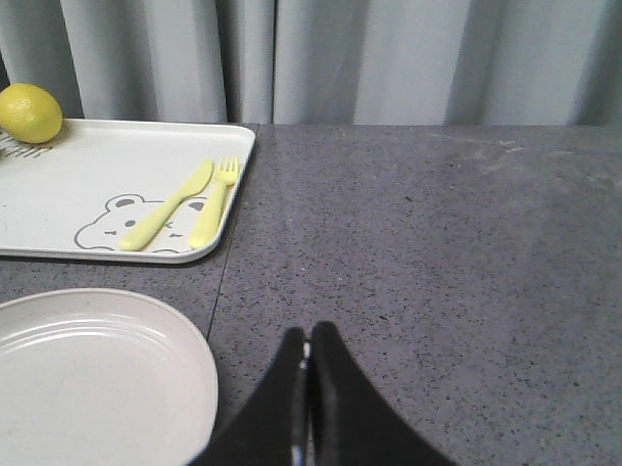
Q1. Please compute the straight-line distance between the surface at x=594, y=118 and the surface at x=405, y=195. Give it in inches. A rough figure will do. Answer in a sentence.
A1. That's roughly 14 inches.

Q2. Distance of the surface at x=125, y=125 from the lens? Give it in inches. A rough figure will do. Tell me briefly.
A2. Maybe 24 inches.

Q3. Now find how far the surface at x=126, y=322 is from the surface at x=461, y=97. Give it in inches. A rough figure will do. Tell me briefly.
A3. Roughly 20 inches.

